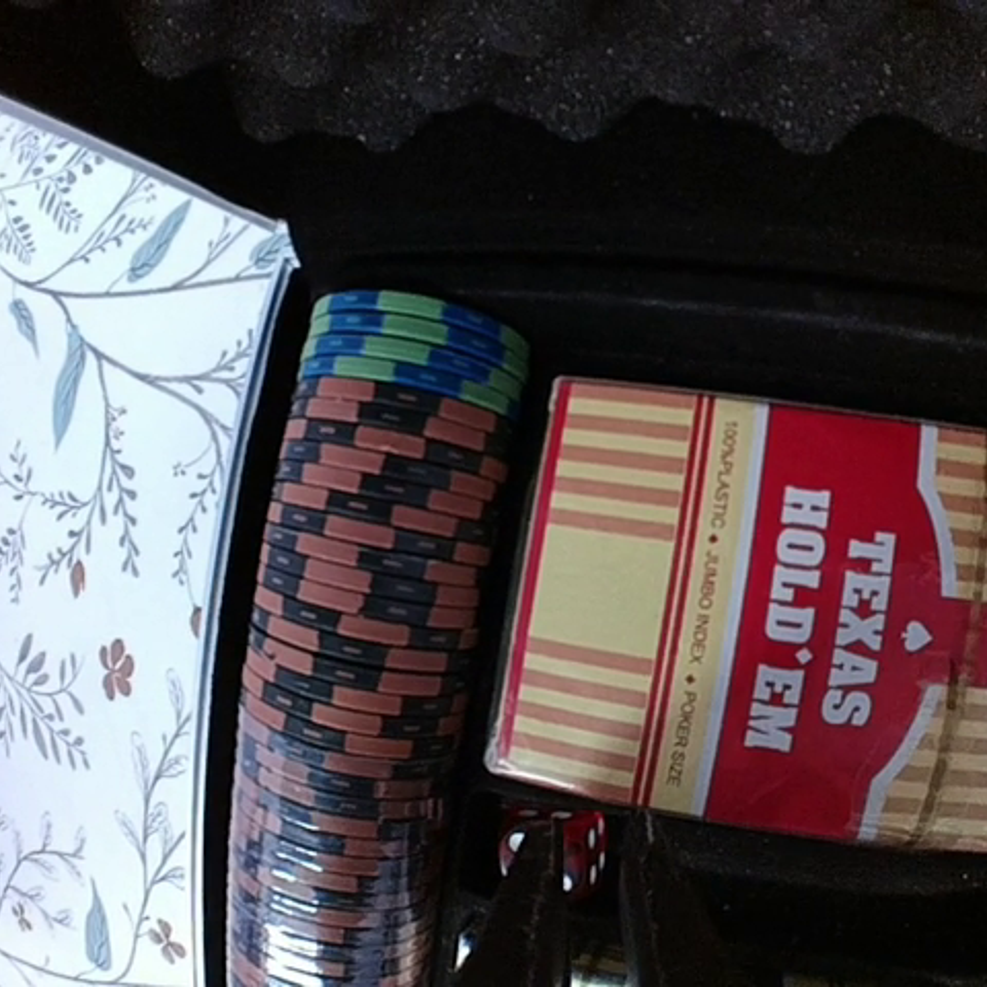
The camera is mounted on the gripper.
Operator: If this photo were placed immediately to the right of another photo, would the card pack at pixel x=786, y=617 be closer to the join than to this photo's outer edge?
Robot: No
Operator: Scanning the photo from the right edge inward, does the card pack at pixel x=786, y=617 show up earlier than the red die at pixel x=585, y=848?
Robot: Yes
